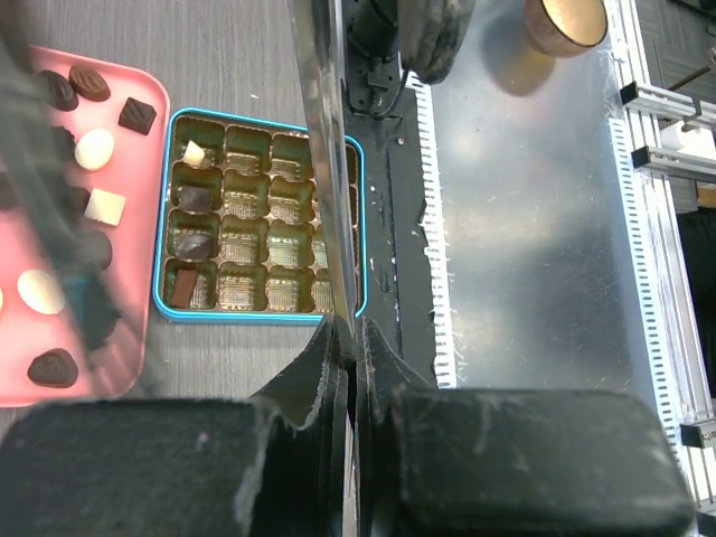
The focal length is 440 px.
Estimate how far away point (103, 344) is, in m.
0.367
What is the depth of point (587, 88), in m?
0.694
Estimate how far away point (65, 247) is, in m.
0.365
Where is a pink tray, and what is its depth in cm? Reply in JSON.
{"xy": [30, 332], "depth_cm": 34.8}
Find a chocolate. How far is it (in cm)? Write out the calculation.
Position in the image: (138, 114)
Opposite edges: (132, 129), (142, 102)
Apparent size = √((142 − 132)² + (129 − 102)²) = 29 px
Actual size ≈ 2.7 cm
Depth = focal length × actual size / apparent size = 440 × 2.7 / 29 = 41.0 cm
